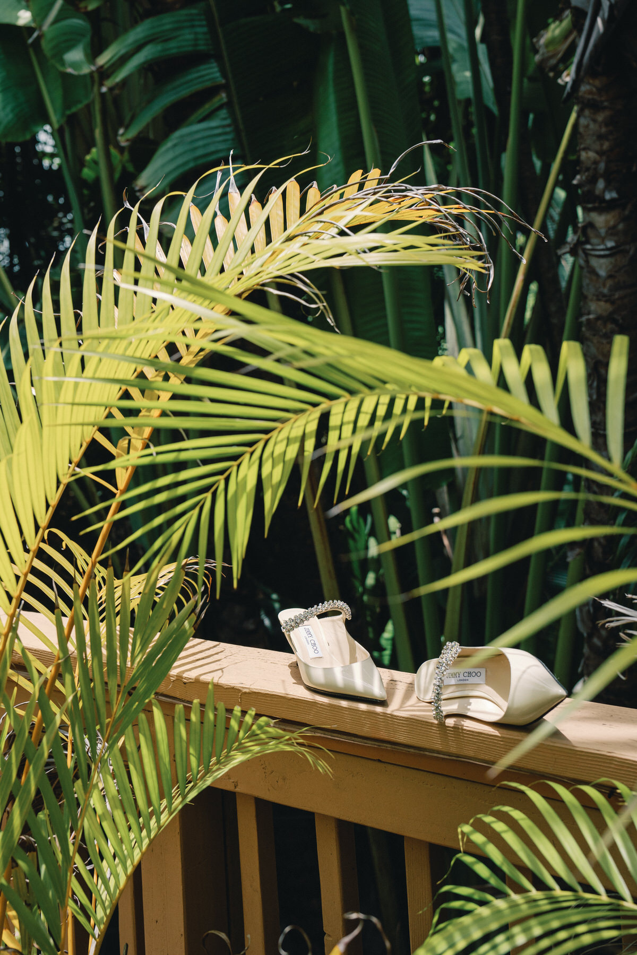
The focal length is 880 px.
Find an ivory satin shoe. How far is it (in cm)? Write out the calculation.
Pixel: (488, 685)
Endpoints: (415, 679), (565, 692)
Size in pixels = sqrt((565 - 415)^2 + (692 - 679)^2) = 151 px
Physical size: about 22.8 cm
Distance from the camera = focal length * physical size / size in pixels = 880 * 22.8 / 151 = 132.9 cm
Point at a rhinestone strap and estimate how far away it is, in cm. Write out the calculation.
Pixel: (440, 674)
Endpoints: (436, 718), (452, 641)
Size in pixels = sqrt((452 - 436)^2 + (718 - 641)^2) = 79 px
Physical size: about 12.2 cm
Distance from the camera = focal length * physical size / size in pixels = 880 * 12.2 / 79 = 135.9 cm
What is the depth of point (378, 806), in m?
1.379
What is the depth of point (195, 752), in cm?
129.4
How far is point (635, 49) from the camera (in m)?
1.981
